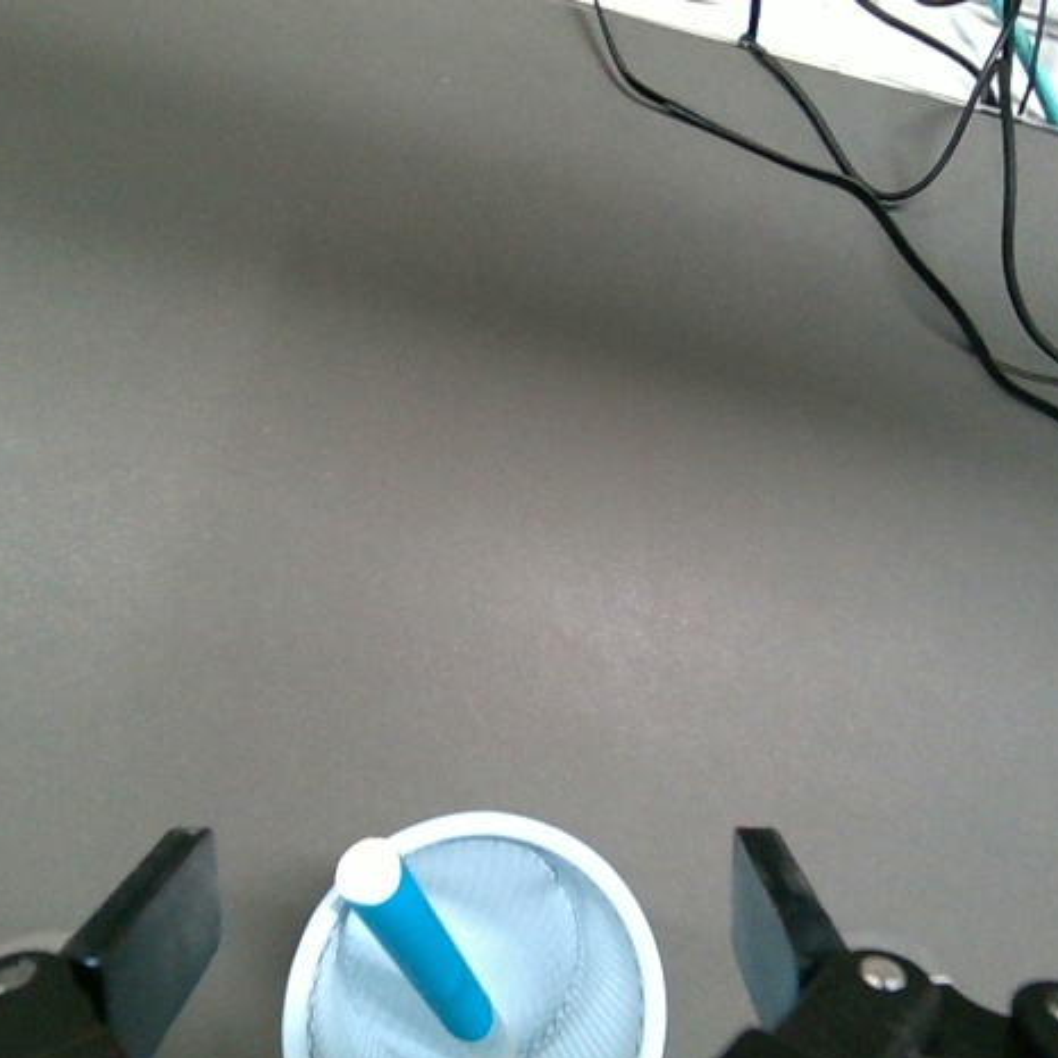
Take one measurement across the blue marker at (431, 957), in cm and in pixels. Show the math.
True size ≈ 1.4 cm
Edges: (407, 977), (453, 941)
Size in pixels = sqrt((453 - 407)^2 + (977 - 941)^2) = 58 px
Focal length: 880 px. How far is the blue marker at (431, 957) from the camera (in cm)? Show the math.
Depth = focal length * true size / size in pixels = 880 * 1.4 / 58 = 21.2 cm
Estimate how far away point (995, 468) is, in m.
0.37
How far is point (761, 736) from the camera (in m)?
0.33
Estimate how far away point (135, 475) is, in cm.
33.0
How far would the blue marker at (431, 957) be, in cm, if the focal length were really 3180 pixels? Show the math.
Depth = focal length * true size / size in pixels = 3180 * 1.4 / 58 = 76.8 cm
